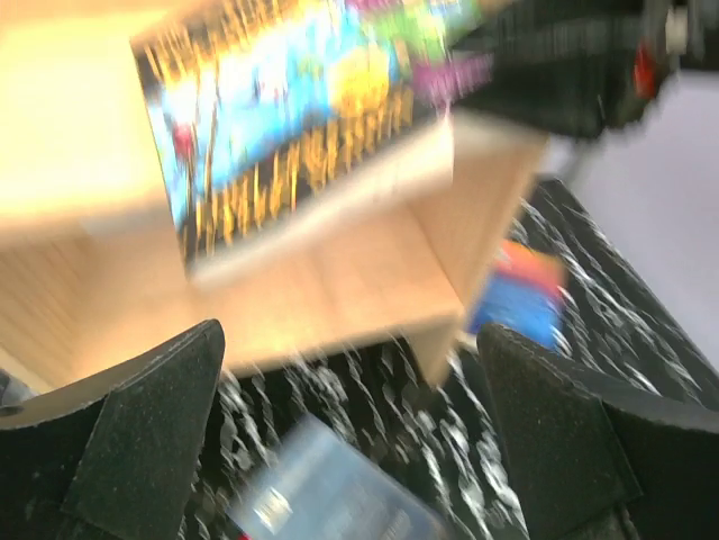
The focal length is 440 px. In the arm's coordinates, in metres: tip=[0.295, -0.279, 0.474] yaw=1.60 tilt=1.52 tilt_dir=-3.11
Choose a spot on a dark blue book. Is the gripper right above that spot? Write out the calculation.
Dark blue book: at (322, 492)
Spot straight below the gripper: (342, 524)
Error right in the picture ~ -0.023 m
Error up in the picture ~ 0.033 m
Picture right, in the arm's axes = (cos(yaw), sin(yaw)) = (cos(1.60), sin(1.60)) = (-0.029, 1.000)
Picture up, in the arm's axes = (-sin(yaw), cos(yaw)) = (-1.000, -0.029)
Move = error right * picture right + error up * picture up = -0.023 * (-0.029, 1.000) + 0.033 * (-1.000, -0.029) = (-0.032, -0.024) m
Goal = tip + move = (0.295, -0.279) + (-0.032, -0.024) = (0.263, -0.303) m
Length of the move = sqrt((-0.032)**2 + (-0.024)**2) = 0.040 m
Lined up (within 0.02 m)? 0.040 >= 0.02, so no
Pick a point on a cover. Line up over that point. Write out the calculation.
Cover: at (273, 95)
Spot straight below the gripper: (342, 524)
Error right in the picture ~ -0.045 m
Error up in the picture ~ 0.137 m
Picture right, in the arm's axes = (cos(yaw), sin(yaw)) = (cos(1.60), sin(1.60)) = (-0.029, 1.000)
Picture up, in the arm's axes = (-sin(yaw), cos(yaw)) = (-1.000, -0.029)
Move = error right * picture right + error up * picture up = -0.045 * (-0.029, 1.000) + 0.137 * (-1.000, -0.029) = (-0.136, -0.049) m
Goal = tip + move = (0.295, -0.279) + (-0.136, -0.049) = (0.159, -0.328) m
Length of the move = sqrt((-0.136)**2 + (-0.049)**2) = 0.145 m
Lined up before the move (within 0.02 m)? 0.145 >= 0.02, so no
